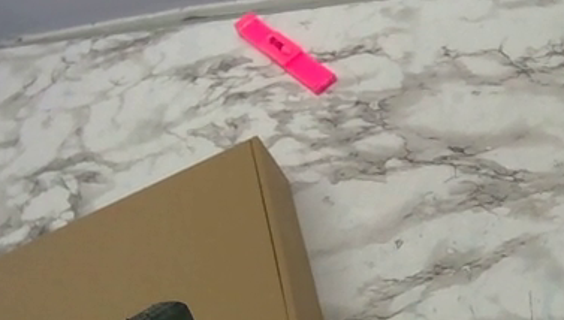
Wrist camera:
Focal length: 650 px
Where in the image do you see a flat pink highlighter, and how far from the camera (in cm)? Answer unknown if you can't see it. (284,53), 65.6 cm
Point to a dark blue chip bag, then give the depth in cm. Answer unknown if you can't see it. unknown
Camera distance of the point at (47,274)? Estimated at 51.6 cm.
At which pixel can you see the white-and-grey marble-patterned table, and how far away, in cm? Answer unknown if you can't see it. (480,245), 43.4 cm
